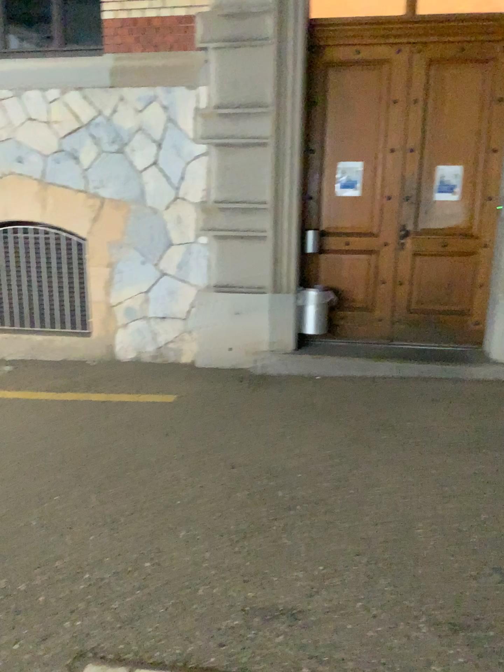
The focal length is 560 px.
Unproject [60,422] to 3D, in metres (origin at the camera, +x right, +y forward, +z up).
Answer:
(-1.39, 4.07, -0.69)

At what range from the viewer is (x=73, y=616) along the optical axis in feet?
7.07

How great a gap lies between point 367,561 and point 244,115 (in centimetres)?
377

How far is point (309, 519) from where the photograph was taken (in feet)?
9.09

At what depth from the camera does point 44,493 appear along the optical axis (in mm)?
3086

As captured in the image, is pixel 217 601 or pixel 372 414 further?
pixel 372 414

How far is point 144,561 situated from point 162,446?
1199 mm

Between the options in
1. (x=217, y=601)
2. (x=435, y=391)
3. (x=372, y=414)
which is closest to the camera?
(x=217, y=601)

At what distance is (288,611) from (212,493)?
3.18ft

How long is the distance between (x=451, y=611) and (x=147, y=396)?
2.97m

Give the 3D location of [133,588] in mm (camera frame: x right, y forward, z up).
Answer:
(-485, 2307, -1073)

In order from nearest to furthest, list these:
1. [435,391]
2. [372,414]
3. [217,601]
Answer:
[217,601] < [372,414] < [435,391]

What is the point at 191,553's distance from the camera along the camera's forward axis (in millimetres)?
2523

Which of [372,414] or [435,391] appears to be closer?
[372,414]

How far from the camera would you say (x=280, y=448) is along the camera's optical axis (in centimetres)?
356

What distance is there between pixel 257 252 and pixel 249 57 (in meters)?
1.65

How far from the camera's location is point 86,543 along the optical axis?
2.63m

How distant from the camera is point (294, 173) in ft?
15.7

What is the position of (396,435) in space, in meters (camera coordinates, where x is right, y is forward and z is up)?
(0.96, 3.69, -0.71)

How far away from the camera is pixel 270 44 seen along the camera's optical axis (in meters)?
4.59

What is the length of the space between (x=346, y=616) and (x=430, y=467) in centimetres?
135

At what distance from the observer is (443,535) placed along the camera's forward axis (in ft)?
8.56
